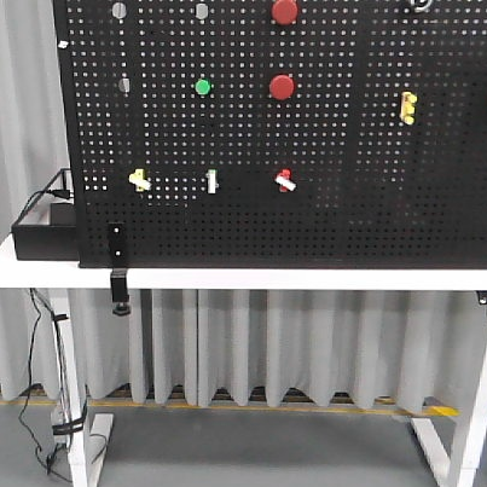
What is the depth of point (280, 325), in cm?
191.0
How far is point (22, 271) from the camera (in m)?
1.11
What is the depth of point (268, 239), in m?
1.08
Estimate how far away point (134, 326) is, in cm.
195.4
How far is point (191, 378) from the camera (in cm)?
201.9
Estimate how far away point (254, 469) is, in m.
1.80
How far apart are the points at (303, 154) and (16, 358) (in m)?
1.39
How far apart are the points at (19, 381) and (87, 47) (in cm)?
140.8
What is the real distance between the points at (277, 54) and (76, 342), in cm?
86.1
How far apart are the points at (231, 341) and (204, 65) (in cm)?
116.8
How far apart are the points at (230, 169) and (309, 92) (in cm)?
18.2
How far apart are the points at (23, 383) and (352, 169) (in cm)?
148.7
